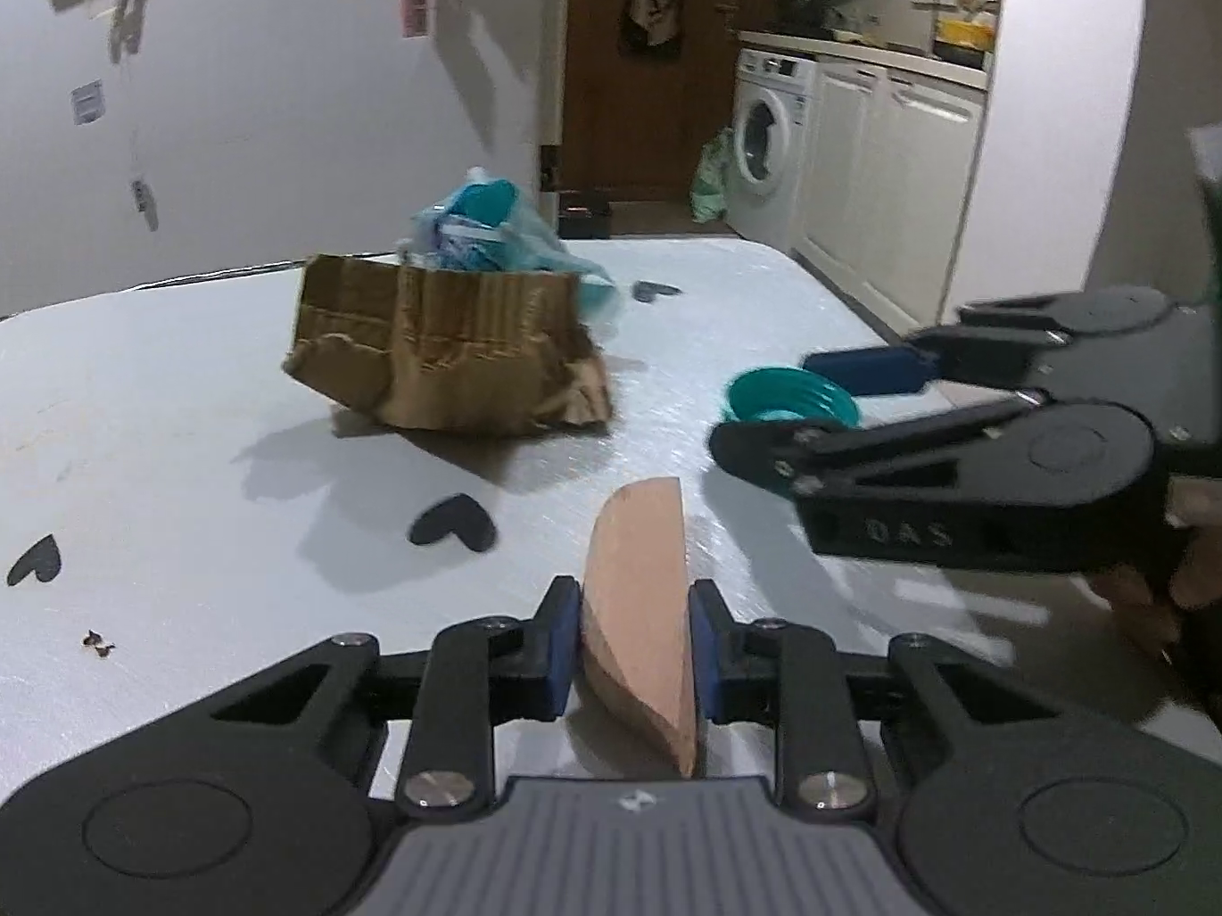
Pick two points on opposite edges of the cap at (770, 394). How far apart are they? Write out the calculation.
Real size ≈ 4.9 cm
Endpoints: (725, 392), (853, 398)
Size in pixels = √((853 − 725)² + (398 − 392)²) = 128 px
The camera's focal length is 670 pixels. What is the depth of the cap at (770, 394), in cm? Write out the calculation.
Depth = focal length × real size ÷ size in pixels = 670 × 4.9 ÷ 128 = 25.6 cm
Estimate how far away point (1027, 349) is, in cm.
18.0
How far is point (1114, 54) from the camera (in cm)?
88.9
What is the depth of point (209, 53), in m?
0.647
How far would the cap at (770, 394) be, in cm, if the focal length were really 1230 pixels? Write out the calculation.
Depth = focal length × real size ÷ size in pixels = 1230 × 4.9 ÷ 128 = 47.1 cm
